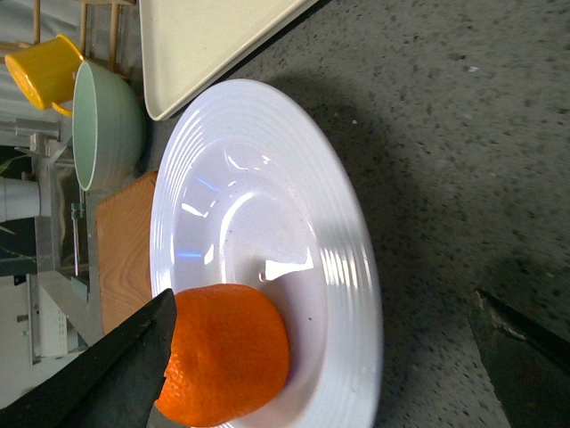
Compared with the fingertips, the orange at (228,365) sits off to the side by 0.034 m left.
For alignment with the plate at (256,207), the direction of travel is left.
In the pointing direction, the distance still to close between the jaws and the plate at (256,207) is 0.116 m.
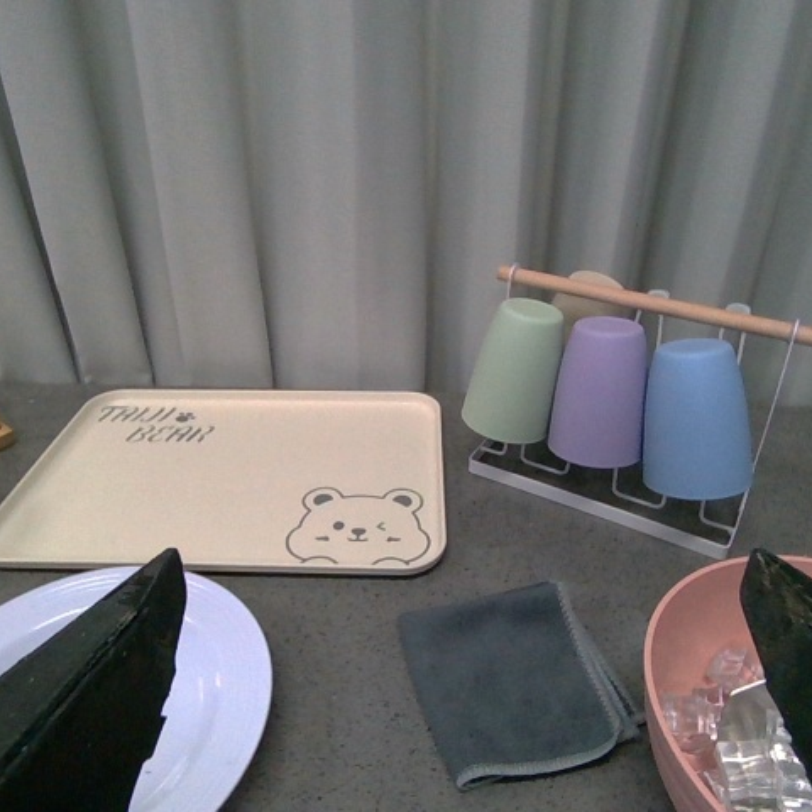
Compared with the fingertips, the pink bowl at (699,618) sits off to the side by 0.170 m right.
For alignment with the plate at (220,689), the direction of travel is left.
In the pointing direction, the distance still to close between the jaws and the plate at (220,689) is 0.191 m.
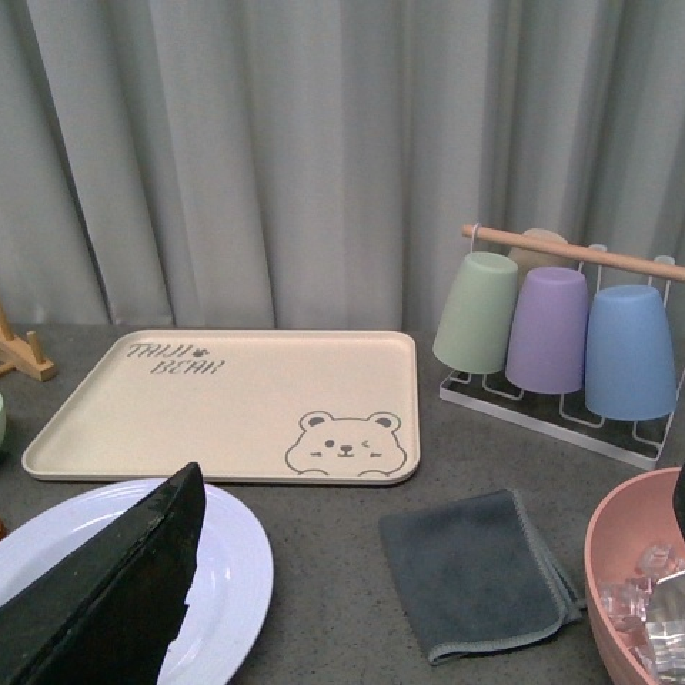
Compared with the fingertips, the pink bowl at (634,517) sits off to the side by 0.168 m right.
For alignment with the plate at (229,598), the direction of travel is left.
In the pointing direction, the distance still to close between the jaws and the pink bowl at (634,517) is 0.207 m.
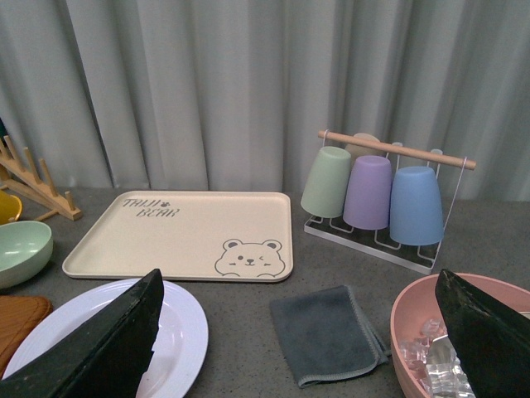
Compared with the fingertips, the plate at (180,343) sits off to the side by 0.112 m left.
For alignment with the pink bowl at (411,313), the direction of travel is right.
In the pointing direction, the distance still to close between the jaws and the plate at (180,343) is 0.186 m.
